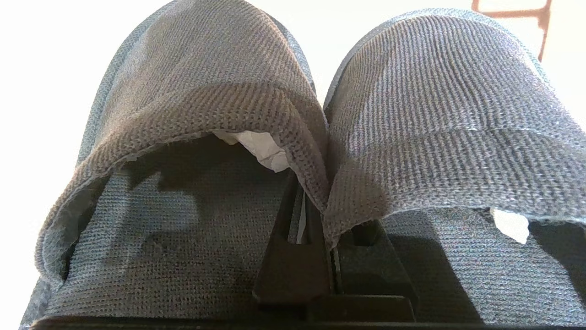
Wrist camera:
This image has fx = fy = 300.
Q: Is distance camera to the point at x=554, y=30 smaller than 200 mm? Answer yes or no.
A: No
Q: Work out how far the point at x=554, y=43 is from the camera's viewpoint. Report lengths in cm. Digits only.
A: 44.1
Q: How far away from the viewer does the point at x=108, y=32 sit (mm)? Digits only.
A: 441
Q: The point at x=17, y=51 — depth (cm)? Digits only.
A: 45.3
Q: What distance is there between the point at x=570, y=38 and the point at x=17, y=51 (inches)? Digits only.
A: 33.0
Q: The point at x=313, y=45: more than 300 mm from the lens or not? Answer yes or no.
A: Yes
